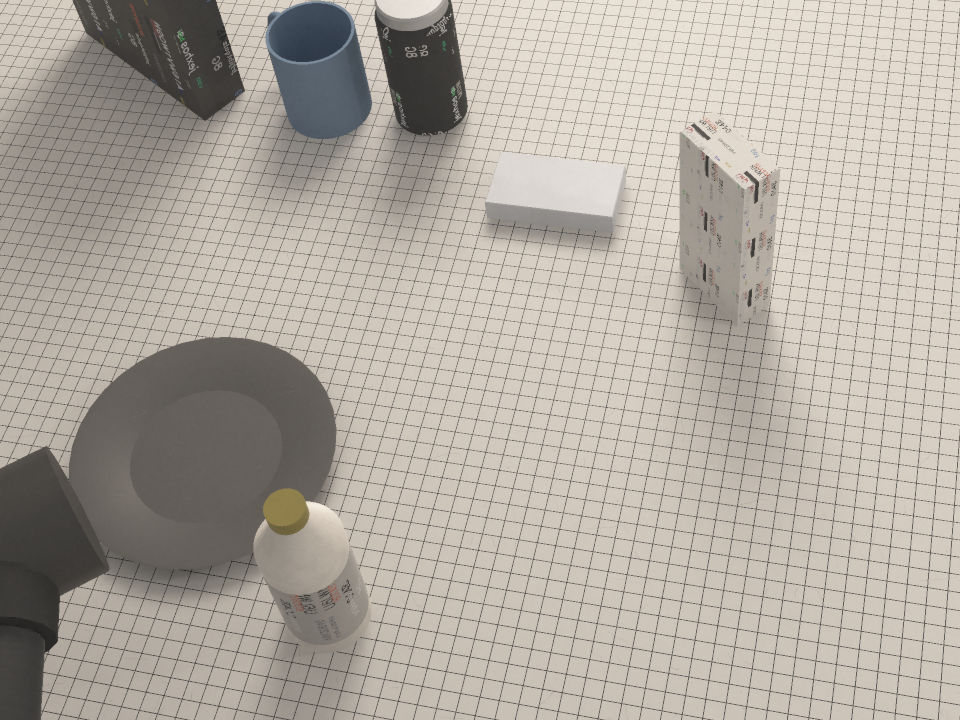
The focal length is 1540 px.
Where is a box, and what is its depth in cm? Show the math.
Position in the image: (556, 192)
Edge pixels: (491, 183), (621, 199)
Apparent span = sqrt((621 - 491)**2 + (199 - 183)**2) = 131 px
True span ~ 12.0 cm
Distance from the camera = focal length * true span / apparent span = 1540 * 12.0 / 131 = 141.1 cm
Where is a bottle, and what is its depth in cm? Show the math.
Position in the image: (311, 572)
Edge pixels: (269, 588), (351, 550)
Apparent span = sqrt((351 - 269)**2 + (588 - 550)**2) = 90 px
True span ~ 6.4 cm
Distance from the camera = focal length * true span / apparent span = 1540 * 6.4 / 90 = 109.5 cm
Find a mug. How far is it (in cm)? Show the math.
Position in the image: (325, 83)
Edge pixels: (277, 82), (361, 58)
Apparent span = sqrt((361 - 277)**2 + (82 - 58)**2) = 87 px
True span ~ 8.3 cm
Distance from the camera = focal length * true span / apparent span = 1540 * 8.3 / 87 = 146.9 cm
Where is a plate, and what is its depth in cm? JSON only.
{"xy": [200, 450], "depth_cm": 130.2}
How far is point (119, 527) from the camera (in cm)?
125.7
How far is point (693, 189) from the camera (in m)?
1.254
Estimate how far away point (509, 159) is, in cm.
142.8
